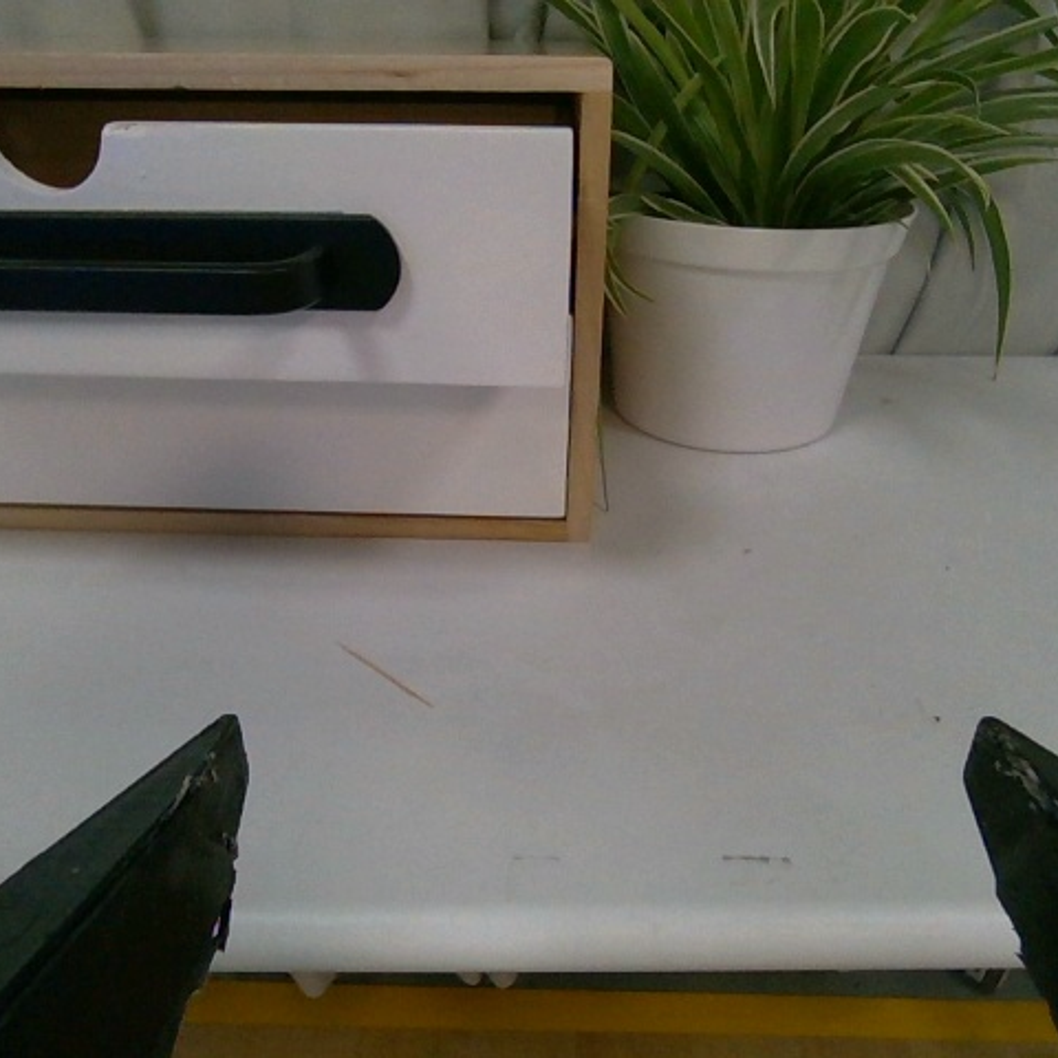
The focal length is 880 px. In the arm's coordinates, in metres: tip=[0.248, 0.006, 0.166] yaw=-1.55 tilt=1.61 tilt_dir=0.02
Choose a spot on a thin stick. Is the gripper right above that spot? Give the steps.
Thin stick: at (386, 675)
Going straight down, the gripper lands: below the image
Error right in the image: about -0.062 m
Error up in the image: about 0.204 m
Image right, in the arm's axes = (cos(yaw), sin(yaw)) = (cos(-1.55), sin(-1.55)) = (0.021, -1.000)
Image up, in the arm's axes = (-sin(yaw), cos(yaw)) = (1.000, 0.021)
Move = error right * image right + error up * image up = -0.062 * (0.021, -1.000) + 0.204 * (1.000, 0.021) = (0.203, 0.066) m
Target = tip + move = (0.248, 0.006) + (0.203, 0.066) = (0.451, 0.072) m
Distance to move = sqrt(0.203^2 + 0.066^2) = 0.213 m
Lined up (within 0.02 m)? 0.213 >= 0.02, so no
